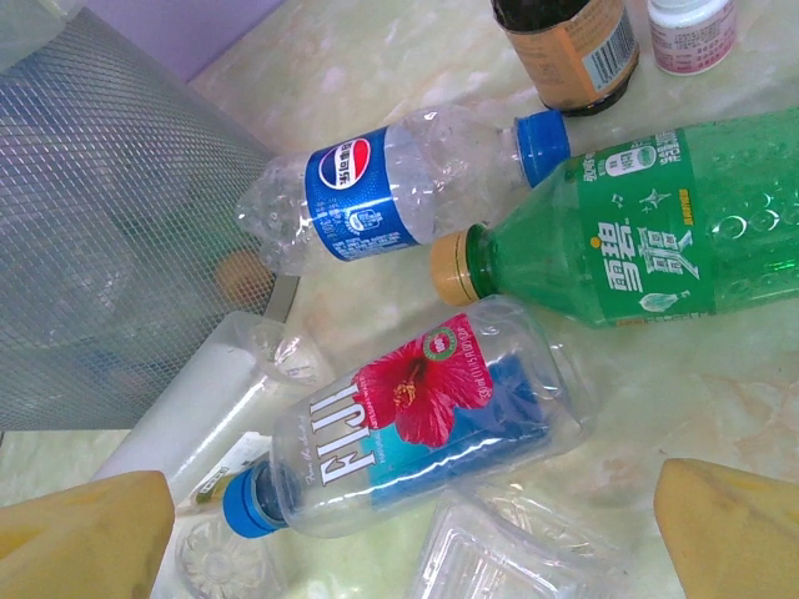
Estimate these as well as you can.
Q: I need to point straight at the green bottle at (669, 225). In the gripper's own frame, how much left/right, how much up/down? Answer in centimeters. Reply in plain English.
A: You'd move 7.2 centimeters right and 3.5 centimeters up.
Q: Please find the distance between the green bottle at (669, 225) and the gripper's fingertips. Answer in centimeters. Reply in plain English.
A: That's about 10.1 centimeters.
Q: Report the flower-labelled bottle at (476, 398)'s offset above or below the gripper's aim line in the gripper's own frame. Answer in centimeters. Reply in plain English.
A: It's 2.5 centimeters down.
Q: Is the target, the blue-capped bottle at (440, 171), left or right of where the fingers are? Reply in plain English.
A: Easy: right.
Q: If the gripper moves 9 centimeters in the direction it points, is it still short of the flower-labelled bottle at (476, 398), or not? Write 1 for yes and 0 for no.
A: 0
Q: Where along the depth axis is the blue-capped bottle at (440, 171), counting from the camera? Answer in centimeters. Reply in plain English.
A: It's 19.9 centimeters away.
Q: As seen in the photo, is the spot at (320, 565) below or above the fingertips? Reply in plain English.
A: In the photo, the spot at (320, 565) is below the fingertips.
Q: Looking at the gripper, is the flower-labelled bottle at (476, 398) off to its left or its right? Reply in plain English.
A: Easy: right.
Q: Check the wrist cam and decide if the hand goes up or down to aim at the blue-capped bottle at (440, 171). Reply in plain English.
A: Up in the wrist-cam view.
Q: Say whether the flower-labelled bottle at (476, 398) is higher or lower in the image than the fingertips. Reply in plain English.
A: The flower-labelled bottle at (476, 398) is higher in the image.
